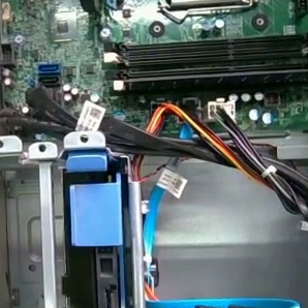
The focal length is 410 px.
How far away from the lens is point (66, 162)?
16.6 centimetres

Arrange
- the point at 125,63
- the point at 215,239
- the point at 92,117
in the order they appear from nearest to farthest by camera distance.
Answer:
the point at 92,117
the point at 125,63
the point at 215,239

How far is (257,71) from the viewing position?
0.296m

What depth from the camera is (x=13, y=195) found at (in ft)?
1.039

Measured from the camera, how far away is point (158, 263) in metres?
0.325

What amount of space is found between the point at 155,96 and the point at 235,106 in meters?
0.058

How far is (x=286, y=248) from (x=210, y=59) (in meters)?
0.157

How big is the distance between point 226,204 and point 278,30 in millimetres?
134

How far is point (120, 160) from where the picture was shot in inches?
7.15

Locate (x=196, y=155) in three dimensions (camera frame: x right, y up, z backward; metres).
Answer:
(0.026, -0.001, -0.260)

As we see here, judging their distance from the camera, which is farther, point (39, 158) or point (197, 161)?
point (197, 161)

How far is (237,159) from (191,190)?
0.078m

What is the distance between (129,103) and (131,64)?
0.028 m

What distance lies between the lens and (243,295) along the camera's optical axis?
327 millimetres

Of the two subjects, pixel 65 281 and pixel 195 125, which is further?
pixel 195 125

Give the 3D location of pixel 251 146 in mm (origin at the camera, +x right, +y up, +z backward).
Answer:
(59, 4, -264)

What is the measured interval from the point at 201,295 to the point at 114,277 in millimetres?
171

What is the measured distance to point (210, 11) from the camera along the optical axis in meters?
0.321

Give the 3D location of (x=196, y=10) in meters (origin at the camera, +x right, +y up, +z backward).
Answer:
(0.031, 0.107, -0.320)

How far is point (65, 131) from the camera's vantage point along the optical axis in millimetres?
250

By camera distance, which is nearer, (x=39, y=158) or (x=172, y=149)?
(x=39, y=158)

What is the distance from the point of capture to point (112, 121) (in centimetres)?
24.2

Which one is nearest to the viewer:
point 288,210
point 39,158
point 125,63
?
point 39,158
